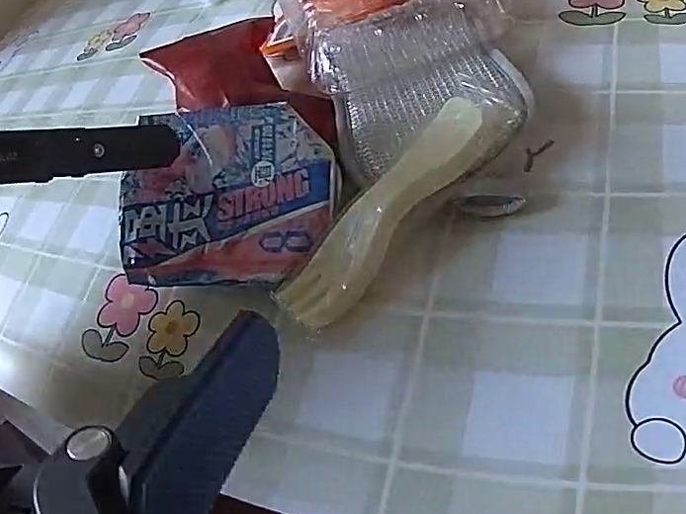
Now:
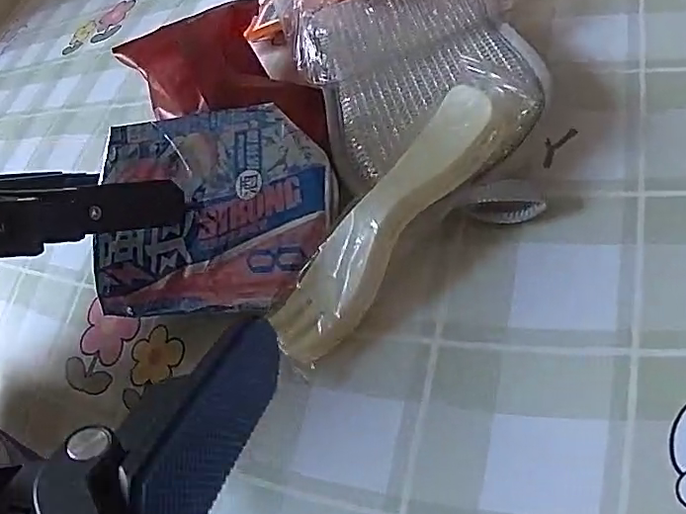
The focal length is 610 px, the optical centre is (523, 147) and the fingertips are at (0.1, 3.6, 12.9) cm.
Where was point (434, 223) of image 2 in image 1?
[429, 213]
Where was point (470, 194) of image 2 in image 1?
[461, 189]
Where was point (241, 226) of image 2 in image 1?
[255, 210]
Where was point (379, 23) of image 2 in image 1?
[384, 43]
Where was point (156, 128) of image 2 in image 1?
[180, 118]
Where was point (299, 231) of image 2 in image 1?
[306, 218]
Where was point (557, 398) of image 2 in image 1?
[530, 361]
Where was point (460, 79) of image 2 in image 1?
[454, 93]
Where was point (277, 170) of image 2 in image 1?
[288, 162]
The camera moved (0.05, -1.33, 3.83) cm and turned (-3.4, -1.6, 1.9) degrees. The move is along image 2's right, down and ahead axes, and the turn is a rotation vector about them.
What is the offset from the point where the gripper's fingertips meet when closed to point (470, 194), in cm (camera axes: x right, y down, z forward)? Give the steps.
Match in image 1: (461, 189)
Lens distortion: small
With the camera's turn undone = (461, 189) rotated by (3.4, 1.6, -1.9) degrees = (479, 154)
Disparity in y = 154 - 194 = -40 px
Pixels from centre = 154 - 147 = 7 px
Depth = (focal length * move down - pixels from centre * move ahead) / disparity = (610 * (-1.33) - 7 * 3.83) / (-40) = (-811.3 - 26.81) / (-40) = -838.11 / (-40) = 21.0 cm
Right of the camera = (x - centre x) * depth / focal length = (470 - 523) * 21.0 / 610 = -1.8 cm
Down from the camera = (y - centre y) * depth / focal length = (194 - 147) * 21.0 / 610 = 1.6 cm
Offset = (right, down, depth) - fingertips = (-1.8, 1.6, 21.0) - (0.1, 3.6, 12.9) = (-1.9, -2.0, 8.1) cm
If I closed now, would that point be between the fingertips? no
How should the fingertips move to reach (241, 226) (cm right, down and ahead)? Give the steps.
Match in image 1: (255, 210)
Lens distortion: significant, but it mostly cancels in the depth
With the camera's turn undone = (255, 210) rotated by (3.4, 1.6, -1.9) degrees = (278, 181)
Disparity in y = 181 - 226 = -45 px
Pixels from centre = 181 - 147 = 34 px
Depth = (focal length * move down - pixels from centre * move ahead) / disparity = (610 * (-1.33) - 34 * 3.83) / (-45) = (-811.3 - 130.22) / (-45) = -941.52 / (-45) = 20.9 cm
Right of the camera: about -10.5 cm
Down from the camera: about 3.0 cm
Offset = (right, down, depth) - fingertips = (-10.5, 3.0, 20.9) - (0.1, 3.6, 12.9) = (-10.6, -0.6, 8.0) cm
If I closed now, would that point be between the fingertips? no
